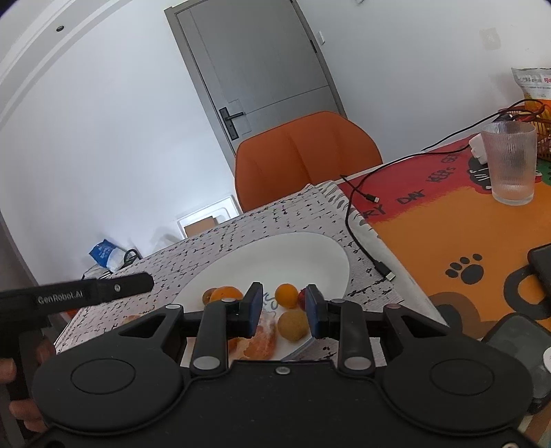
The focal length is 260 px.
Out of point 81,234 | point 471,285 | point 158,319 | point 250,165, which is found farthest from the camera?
point 81,234

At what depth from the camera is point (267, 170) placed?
793mm

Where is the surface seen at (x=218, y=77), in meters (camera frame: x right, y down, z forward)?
(-0.431, -1.009, 1.471)

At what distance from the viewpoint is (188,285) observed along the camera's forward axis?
0.989 ft

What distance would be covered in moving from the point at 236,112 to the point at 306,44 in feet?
2.258

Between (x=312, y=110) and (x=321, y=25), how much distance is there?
1.986 feet

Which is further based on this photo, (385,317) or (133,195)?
(133,195)

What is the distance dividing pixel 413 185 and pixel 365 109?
1.095m

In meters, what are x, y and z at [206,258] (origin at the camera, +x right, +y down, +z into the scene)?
(-0.135, 0.054, 0.437)

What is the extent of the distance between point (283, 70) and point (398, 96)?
35.77 inches

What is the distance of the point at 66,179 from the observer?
61.90 inches

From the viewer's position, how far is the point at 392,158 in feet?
4.079

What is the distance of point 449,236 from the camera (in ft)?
0.830

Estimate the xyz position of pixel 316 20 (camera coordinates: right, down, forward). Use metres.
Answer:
(0.209, -1.304, 1.221)

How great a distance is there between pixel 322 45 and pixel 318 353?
5.822ft

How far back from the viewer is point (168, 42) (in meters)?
1.323

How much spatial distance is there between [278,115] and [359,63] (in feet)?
2.239

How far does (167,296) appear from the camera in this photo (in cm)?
36.7

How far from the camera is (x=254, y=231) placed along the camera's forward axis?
0.466m

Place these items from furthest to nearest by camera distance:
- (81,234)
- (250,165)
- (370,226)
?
(81,234), (250,165), (370,226)

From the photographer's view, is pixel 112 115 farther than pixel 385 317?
Yes

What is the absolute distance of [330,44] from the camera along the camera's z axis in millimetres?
1256

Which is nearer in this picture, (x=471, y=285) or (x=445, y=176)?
(x=471, y=285)
